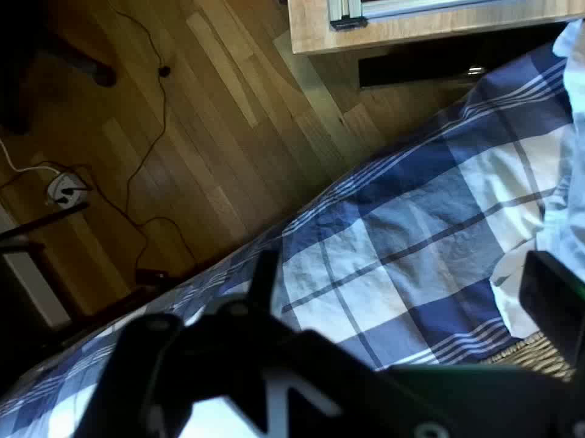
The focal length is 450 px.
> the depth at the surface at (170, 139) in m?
1.500
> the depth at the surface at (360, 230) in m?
0.663
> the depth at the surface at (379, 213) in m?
0.651
